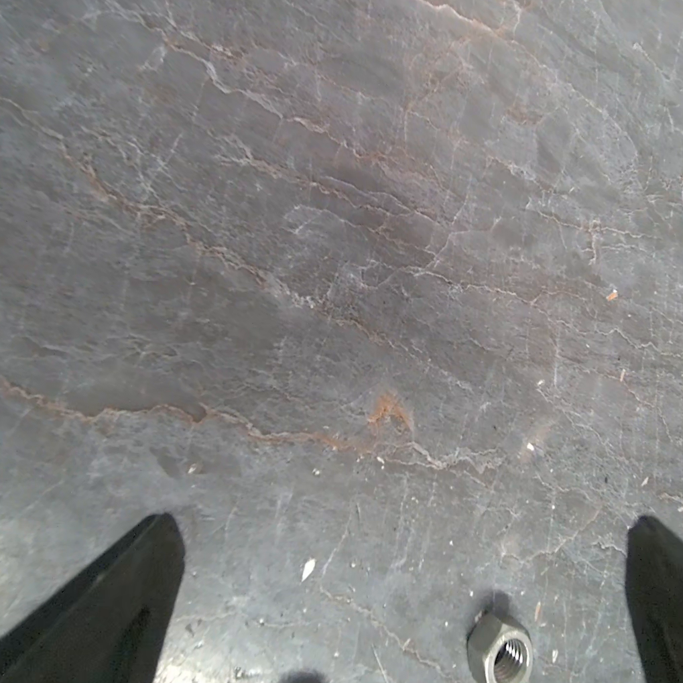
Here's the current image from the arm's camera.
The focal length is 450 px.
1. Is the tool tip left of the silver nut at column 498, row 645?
Yes.
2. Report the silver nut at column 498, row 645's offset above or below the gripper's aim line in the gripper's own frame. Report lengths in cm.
10.9 down
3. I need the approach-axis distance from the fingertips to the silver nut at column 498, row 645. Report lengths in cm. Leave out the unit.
3.7
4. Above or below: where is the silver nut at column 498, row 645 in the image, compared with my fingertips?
Below.
